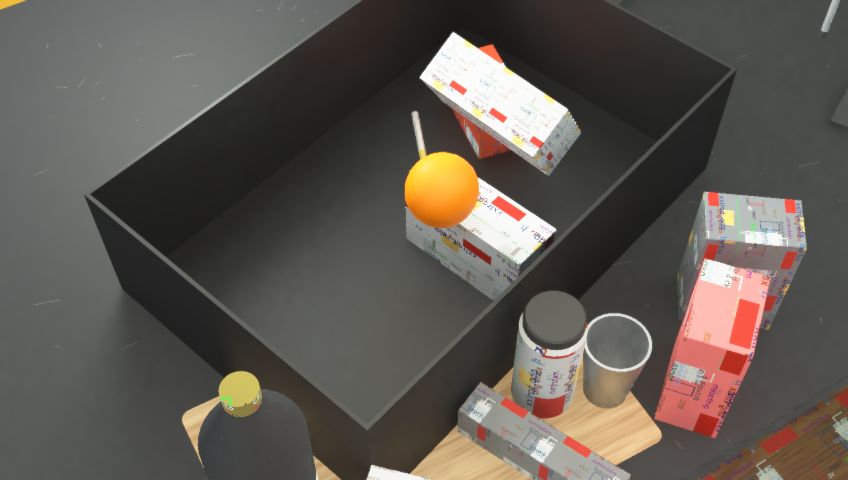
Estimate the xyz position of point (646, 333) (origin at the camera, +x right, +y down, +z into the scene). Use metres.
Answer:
(0.224, 0.094, 1.070)

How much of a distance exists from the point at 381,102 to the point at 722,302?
56.6 cm

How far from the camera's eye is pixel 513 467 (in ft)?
3.55

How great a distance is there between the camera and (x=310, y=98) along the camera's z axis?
1.29 meters

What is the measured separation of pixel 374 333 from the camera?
1.18m

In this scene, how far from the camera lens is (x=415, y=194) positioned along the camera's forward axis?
1.10 meters

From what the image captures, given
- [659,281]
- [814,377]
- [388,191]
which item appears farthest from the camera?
[388,191]

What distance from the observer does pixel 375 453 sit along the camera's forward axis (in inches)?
38.21

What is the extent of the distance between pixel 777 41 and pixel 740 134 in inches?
7.58

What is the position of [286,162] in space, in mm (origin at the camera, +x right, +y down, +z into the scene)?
(-172, -97, 1330)

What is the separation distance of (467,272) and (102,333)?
414mm

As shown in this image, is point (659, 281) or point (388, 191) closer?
point (659, 281)

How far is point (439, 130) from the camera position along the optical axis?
1.36 m

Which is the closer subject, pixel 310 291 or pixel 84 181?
pixel 310 291

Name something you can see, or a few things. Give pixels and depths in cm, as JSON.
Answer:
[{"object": "box", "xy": [713, 347], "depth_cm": 98.4}]

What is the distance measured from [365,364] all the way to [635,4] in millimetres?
696

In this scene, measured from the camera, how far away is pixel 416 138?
4.429 ft

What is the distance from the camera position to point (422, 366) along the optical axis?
1.15 m
